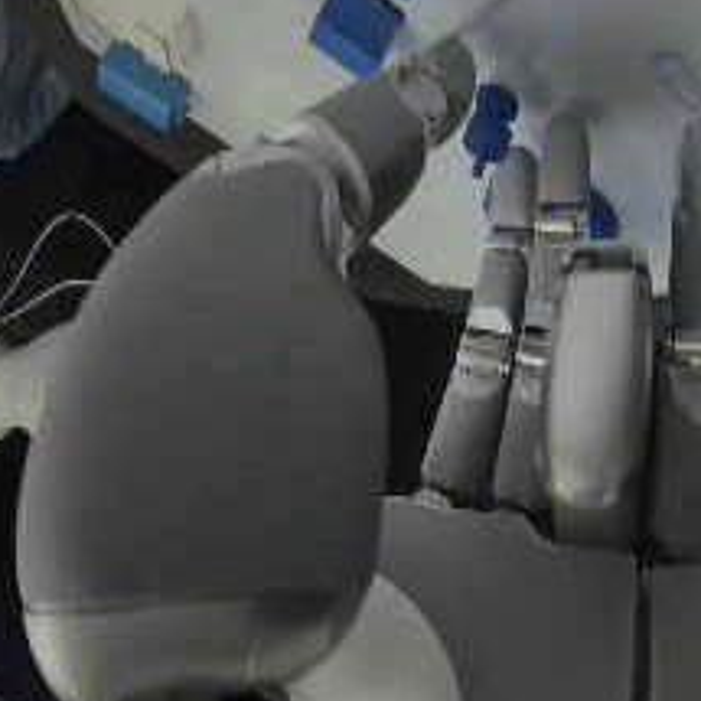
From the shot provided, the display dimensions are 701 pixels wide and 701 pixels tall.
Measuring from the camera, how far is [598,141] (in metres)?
0.126

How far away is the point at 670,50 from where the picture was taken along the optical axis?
0.263 feet

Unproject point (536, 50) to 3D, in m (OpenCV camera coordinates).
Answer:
(0.053, -0.068, 0.106)

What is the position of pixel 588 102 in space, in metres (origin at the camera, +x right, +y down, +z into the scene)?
(0.073, -0.060, 0.113)

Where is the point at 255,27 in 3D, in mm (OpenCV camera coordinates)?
(-43, -108, 165)

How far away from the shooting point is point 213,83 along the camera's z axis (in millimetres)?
243

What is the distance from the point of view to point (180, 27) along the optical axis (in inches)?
7.09

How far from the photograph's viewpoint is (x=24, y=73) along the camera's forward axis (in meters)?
0.813

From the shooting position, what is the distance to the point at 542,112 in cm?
12.8

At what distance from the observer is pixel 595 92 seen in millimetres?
108

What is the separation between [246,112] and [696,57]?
0.811 ft

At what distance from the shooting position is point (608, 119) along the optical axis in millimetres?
114

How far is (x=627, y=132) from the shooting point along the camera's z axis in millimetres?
114
